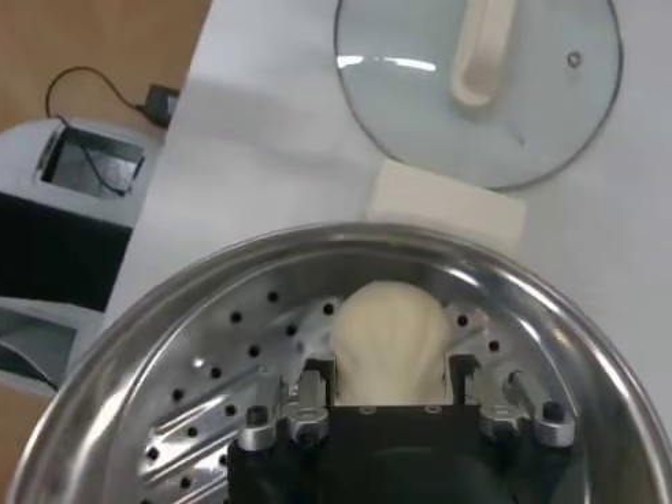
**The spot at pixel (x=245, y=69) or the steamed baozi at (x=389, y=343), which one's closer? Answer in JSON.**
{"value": "steamed baozi at (x=389, y=343)"}

